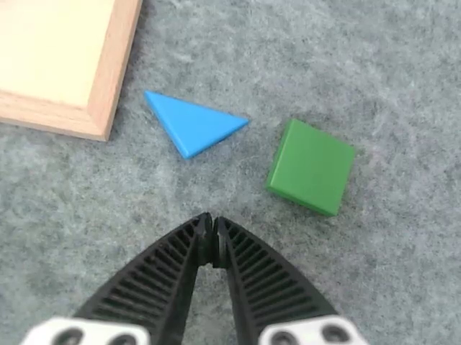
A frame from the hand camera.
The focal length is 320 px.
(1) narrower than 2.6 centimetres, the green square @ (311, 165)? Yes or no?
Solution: No
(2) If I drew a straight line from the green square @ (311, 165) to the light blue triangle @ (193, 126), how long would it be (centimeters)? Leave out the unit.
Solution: 5.7
